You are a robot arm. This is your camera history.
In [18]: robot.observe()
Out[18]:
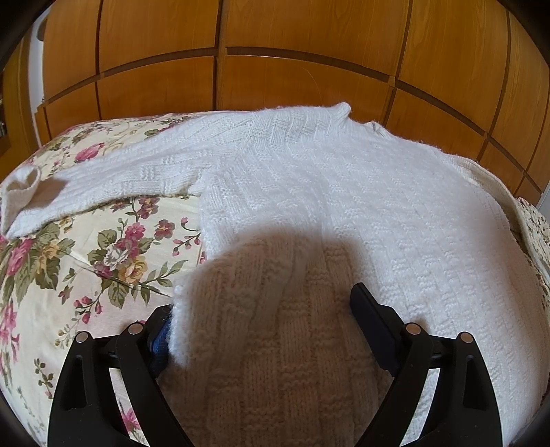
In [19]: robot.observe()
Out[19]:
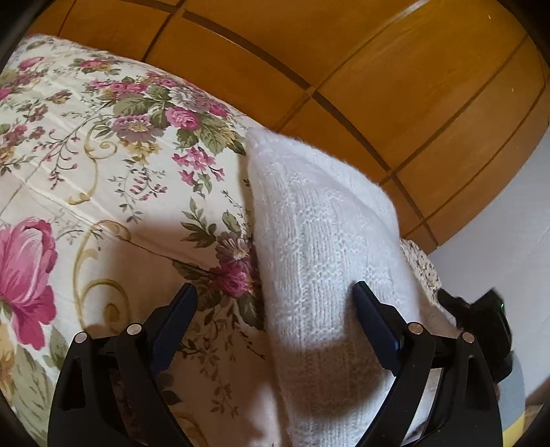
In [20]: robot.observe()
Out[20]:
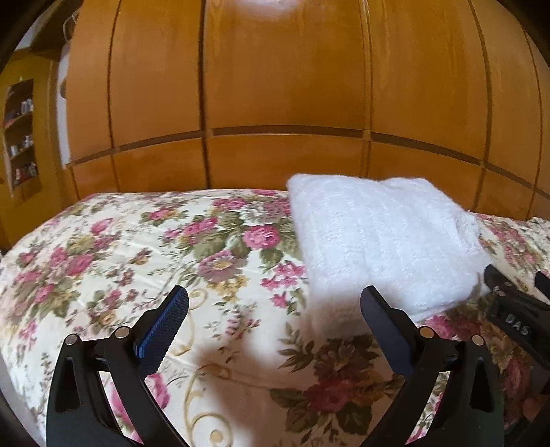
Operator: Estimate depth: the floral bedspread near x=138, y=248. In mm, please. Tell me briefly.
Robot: It's about 281 mm away.
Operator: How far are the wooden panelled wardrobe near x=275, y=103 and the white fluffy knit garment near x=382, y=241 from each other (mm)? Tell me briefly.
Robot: Around 380 mm.
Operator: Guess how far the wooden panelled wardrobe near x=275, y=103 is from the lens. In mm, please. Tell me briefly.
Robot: About 404 mm.
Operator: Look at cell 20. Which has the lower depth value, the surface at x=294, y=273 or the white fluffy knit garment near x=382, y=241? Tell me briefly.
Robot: The white fluffy knit garment near x=382, y=241 sits closer.
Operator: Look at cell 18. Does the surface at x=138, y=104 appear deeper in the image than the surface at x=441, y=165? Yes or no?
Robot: Yes
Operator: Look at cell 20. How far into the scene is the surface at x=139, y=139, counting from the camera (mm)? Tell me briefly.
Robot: Around 496 mm.
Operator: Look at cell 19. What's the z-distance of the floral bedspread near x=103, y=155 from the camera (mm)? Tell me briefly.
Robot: Looks like 112 mm.
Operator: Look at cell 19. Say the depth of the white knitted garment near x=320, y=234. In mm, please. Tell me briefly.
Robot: Its depth is about 121 mm.
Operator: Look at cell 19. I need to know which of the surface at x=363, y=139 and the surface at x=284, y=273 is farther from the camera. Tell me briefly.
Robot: That would be the surface at x=363, y=139.
